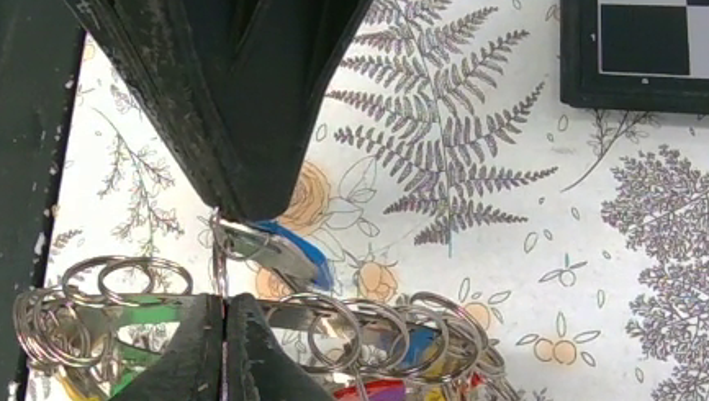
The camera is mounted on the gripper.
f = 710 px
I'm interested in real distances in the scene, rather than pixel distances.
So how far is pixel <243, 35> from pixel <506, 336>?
about 22.6 centimeters
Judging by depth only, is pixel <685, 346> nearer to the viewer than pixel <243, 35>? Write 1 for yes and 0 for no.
0
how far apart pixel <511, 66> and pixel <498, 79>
about 0.9 centimeters
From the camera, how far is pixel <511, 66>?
about 35.5 centimeters
